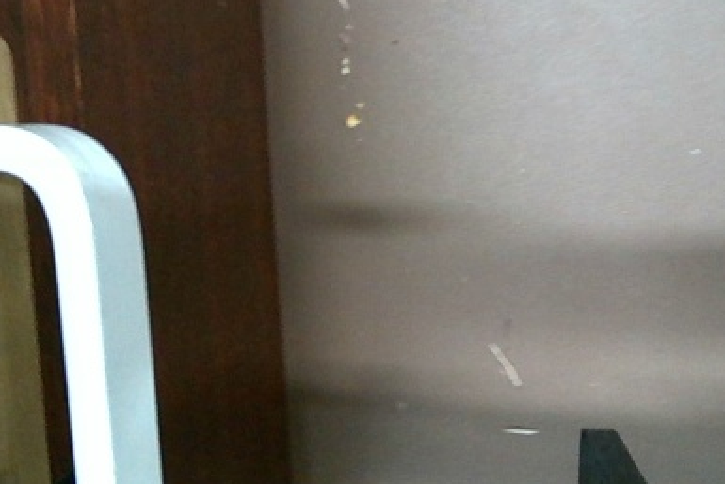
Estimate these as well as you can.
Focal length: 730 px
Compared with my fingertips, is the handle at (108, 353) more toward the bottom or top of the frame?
The handle at (108, 353) is closer to the top edge than the fingertips.

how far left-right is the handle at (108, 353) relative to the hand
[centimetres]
Just about 4 centimetres to the left.

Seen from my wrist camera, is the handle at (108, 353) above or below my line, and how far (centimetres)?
Move 4 centimetres up.

